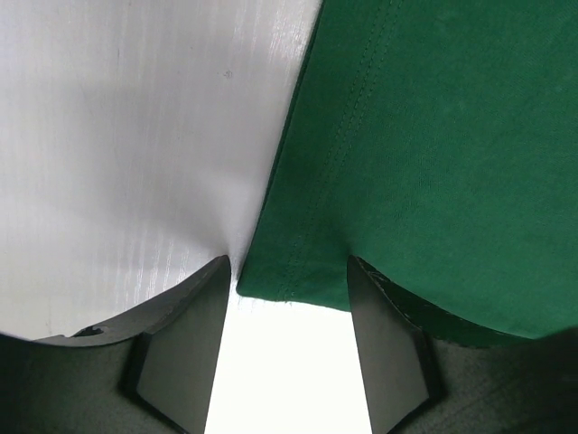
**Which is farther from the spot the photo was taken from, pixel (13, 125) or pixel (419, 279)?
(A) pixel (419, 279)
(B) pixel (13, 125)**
A

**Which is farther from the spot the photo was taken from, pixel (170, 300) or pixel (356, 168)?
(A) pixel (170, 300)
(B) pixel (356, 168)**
B

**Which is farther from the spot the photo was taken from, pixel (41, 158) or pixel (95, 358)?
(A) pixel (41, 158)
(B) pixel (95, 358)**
A

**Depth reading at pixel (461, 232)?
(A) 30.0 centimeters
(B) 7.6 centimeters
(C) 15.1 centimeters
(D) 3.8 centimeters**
C

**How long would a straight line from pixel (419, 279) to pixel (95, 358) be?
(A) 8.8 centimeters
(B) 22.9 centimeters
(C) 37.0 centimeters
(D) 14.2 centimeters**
D

